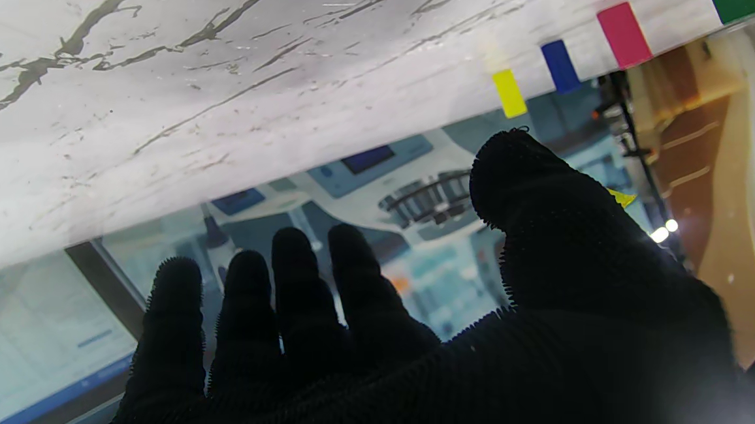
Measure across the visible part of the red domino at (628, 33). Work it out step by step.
Actual size ≈ 2.3 cm
Edges: (609, 42), (640, 28)
Size in pixels = √((640 - 609)² + (42 - 28)²) = 34 px
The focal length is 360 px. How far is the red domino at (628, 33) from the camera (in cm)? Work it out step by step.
Depth = focal length · actual size / size in pixels = 360 · 2.3 / 34 = 24.4 cm
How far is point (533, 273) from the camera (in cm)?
6.0
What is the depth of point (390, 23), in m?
0.144
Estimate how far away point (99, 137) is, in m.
0.152
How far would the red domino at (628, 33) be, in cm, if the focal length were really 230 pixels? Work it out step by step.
Depth = focal length · actual size / size in pixels = 230 · 2.3 / 34 = 15.6 cm
